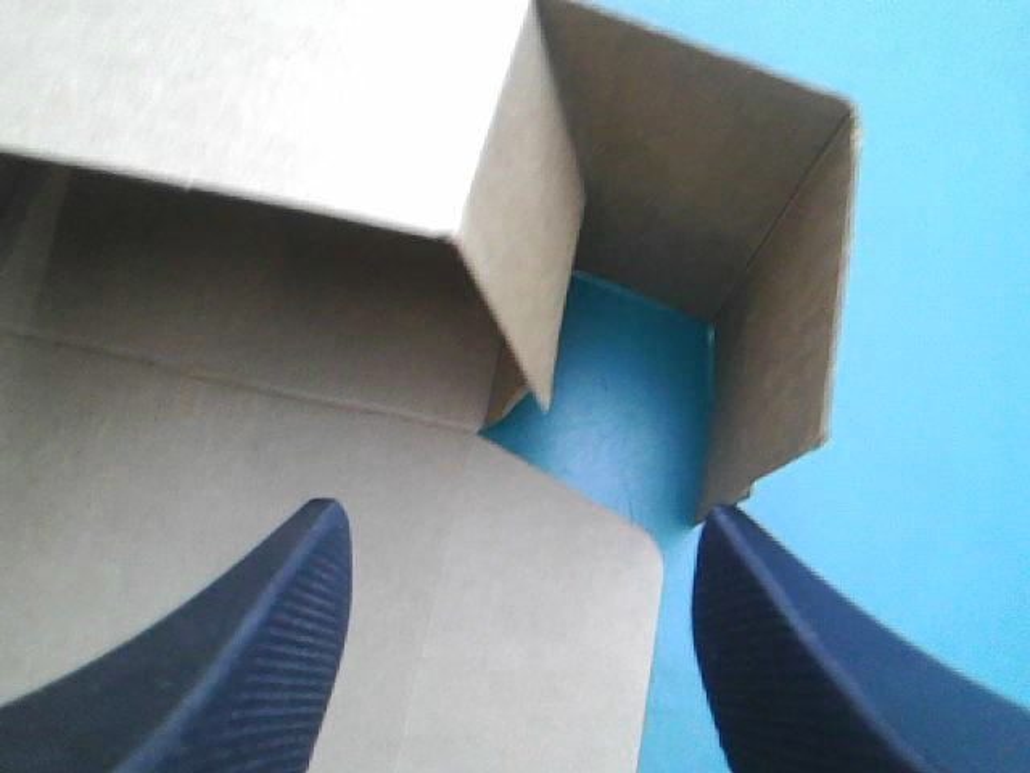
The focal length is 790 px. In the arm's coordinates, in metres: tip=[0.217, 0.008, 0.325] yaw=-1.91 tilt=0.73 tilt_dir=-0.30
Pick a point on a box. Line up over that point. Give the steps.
Box: at (298, 226)
Spot straight below the gripper: (528, 624)
Error right in the image ~ -0.125 m
Error up in the image ~ 0.197 m
Image right, in the arm's axes = (cos(yaw), sin(yaw)) = (cos(-1.91), sin(-1.91)) = (-0.333, -0.943)
Image up, in the arm's axes = (-sin(yaw), cos(yaw)) = (0.943, -0.333)
Move = error right * image right + error up * image up = -0.125 * (-0.333, -0.943) + 0.197 * (0.943, -0.333) = (0.227, 0.052) m
New position = tip + move = (0.217, 0.008) + (0.227, 0.052) = (0.444, 0.060) m
Distance to move = sqrt(0.227**2 + 0.052**2) = 0.233 m
Lined up before moving (within 0.02 m)? 0.233 >= 0.02, so no
